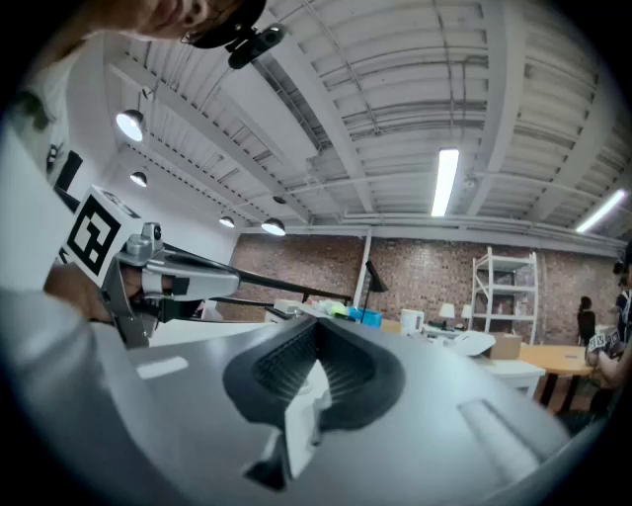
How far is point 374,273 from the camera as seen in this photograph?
91.2cm

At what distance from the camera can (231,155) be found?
2.227m

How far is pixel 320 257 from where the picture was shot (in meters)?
3.705

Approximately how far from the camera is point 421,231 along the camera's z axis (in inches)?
105.15

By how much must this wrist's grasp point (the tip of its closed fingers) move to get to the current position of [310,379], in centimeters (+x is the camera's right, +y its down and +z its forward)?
(-1.2, 31.0, 21.9)

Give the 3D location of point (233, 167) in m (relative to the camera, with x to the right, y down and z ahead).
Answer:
(-1.940, -1.815, 2.928)

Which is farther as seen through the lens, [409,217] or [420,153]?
[409,217]

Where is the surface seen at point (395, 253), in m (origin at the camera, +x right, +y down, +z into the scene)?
(1.598, 0.151, 2.838)

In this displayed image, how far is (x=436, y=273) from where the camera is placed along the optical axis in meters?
2.292

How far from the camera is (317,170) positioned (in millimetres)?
2456

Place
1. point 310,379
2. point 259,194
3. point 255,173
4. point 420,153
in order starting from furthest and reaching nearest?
1. point 259,194
2. point 255,173
3. point 420,153
4. point 310,379

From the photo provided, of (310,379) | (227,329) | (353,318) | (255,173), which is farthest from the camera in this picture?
(255,173)

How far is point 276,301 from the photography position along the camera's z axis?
3.714ft

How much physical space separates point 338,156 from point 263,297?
13.232 ft

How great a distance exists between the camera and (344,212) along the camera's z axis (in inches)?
125.71

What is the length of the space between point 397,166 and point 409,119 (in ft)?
2.565

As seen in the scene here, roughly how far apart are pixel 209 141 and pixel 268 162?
1.155 metres

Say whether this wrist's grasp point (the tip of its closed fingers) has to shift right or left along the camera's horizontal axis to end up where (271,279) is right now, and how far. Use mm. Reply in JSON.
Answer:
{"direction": "left", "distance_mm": 397}

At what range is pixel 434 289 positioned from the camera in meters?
2.220

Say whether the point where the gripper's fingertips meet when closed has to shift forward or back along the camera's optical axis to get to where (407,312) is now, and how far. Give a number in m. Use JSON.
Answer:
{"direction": "forward", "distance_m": 0.992}

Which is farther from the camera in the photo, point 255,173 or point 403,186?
point 255,173

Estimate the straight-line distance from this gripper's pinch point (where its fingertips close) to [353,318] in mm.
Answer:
861

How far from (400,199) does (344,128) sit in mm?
1737

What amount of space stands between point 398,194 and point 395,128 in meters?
1.295

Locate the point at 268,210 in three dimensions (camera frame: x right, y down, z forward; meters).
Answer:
(-1.635, -1.194, 4.696)

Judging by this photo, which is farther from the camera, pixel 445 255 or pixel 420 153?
pixel 445 255

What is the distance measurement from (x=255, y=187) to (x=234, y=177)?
0.596 m
